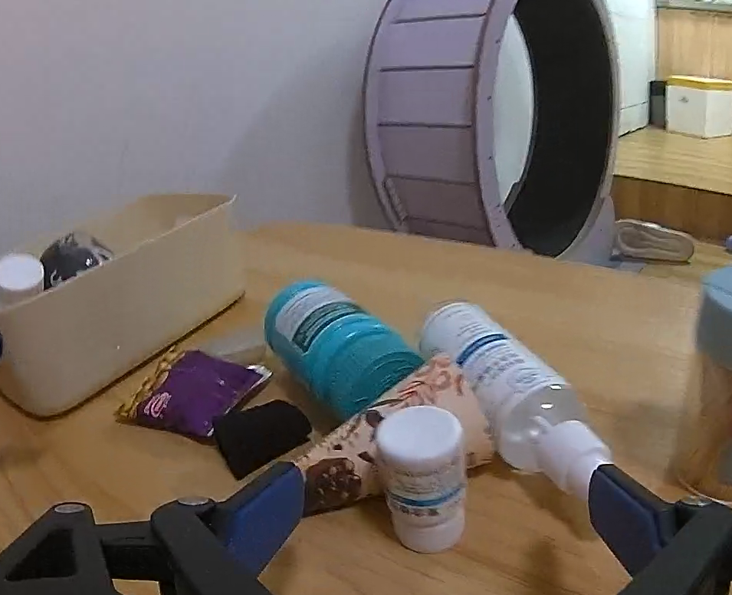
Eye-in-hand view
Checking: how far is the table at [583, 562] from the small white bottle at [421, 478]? 65 millimeters
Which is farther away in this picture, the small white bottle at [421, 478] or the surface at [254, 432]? The surface at [254, 432]
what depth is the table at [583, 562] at 167 millimeters
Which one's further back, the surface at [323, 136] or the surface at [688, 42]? The surface at [688, 42]
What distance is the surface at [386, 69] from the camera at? 1108 millimeters
